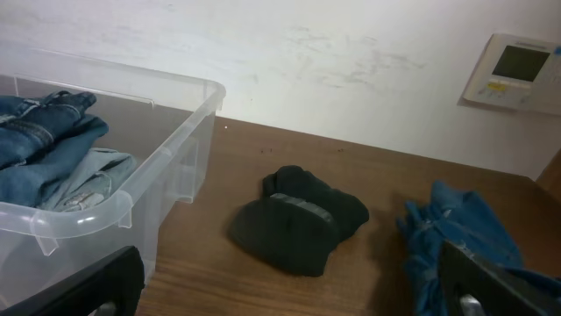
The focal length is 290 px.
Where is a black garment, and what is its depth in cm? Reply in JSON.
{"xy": [293, 181], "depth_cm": 38.7}
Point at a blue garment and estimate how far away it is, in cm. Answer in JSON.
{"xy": [458, 219], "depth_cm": 34.5}
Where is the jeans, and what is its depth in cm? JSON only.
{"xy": [92, 170], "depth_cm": 29.4}
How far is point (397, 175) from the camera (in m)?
0.549
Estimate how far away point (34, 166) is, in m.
0.236
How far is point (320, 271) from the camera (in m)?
0.276
